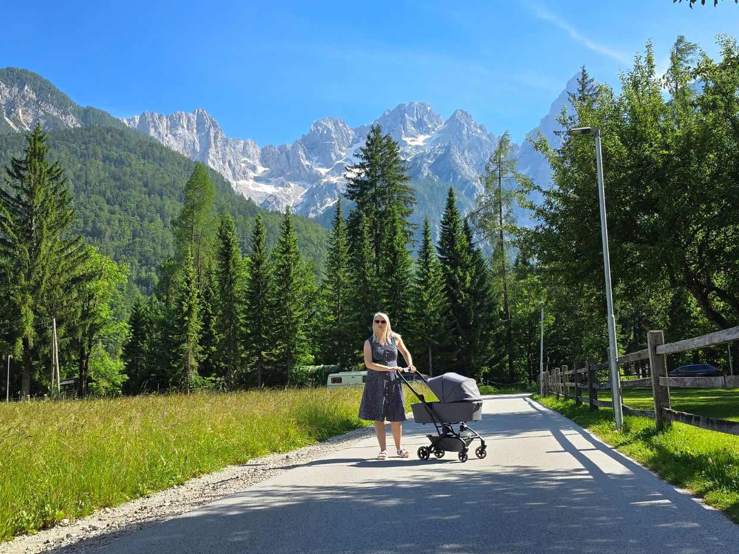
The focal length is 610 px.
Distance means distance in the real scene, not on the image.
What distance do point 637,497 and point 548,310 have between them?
56.0 m

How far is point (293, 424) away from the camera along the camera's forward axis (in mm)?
11408

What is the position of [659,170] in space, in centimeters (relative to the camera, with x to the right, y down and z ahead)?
(818, -300, 1714)

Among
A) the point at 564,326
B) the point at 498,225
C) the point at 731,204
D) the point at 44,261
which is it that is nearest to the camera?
the point at 731,204

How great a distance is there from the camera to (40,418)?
32.1ft

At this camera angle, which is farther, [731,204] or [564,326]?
[564,326]

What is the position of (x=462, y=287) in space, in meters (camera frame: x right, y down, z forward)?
(8.62, 0.93, 56.61)

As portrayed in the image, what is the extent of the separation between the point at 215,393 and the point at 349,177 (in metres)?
40.8

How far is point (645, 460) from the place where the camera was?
7.24 metres

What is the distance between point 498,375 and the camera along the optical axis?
63.7m

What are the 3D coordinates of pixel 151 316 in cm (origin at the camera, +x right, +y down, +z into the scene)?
(-2326, 419, 6608)

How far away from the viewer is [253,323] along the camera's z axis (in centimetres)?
5473

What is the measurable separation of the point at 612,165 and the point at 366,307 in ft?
127

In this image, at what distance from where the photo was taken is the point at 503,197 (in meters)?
51.5

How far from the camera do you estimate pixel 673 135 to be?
1733 cm

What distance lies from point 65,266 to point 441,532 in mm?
44011

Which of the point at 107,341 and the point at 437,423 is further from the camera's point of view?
the point at 107,341

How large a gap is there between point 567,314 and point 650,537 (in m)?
46.6

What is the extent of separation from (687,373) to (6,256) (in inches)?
1988

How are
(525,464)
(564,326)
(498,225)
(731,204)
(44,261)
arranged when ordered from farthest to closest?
(564,326) > (498,225) > (44,261) > (731,204) > (525,464)

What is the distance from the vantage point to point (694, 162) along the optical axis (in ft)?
54.4

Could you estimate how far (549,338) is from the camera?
220ft
